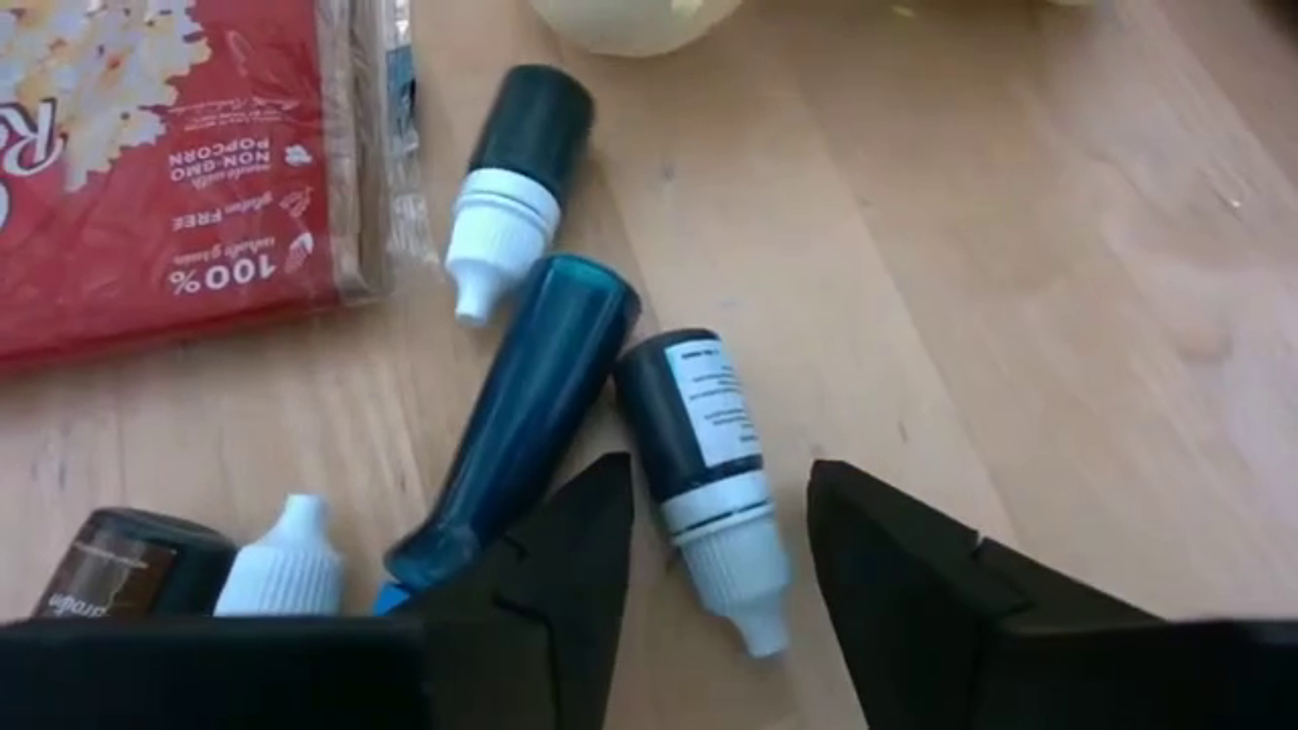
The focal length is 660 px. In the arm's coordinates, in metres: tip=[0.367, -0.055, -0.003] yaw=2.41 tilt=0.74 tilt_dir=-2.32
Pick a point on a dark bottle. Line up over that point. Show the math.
Dark bottle: pixel (698, 457)
Going straight down, the gripper lands at: (716, 480)
Offset right in the picture ≈ -0.004 m
Offset up in the picture ≈ 0.000 m
Picture right, in the arm's axes = (cos(yaw), sin(yaw)) = (cos(2.41), sin(2.41)) = (-0.744, 0.668)
Picture up, in the arm's axes = (-sin(yaw), cos(yaw)) = (-0.668, -0.744)
Move = offset right * picture right + offset up * picture up = -0.004 * (-0.744, 0.668) + 0.000 * (-0.668, -0.744) = (0.003, -0.003) m
Goal = tip + move = (0.367, -0.055) + (0.003, -0.003) = (0.370, -0.058) m
Distance to move = sqrt(0.003^2 + (-0.003)^2) = 0.004 m
Already lined up (within 0.02 m)? 0.004 < 0.02, so yes
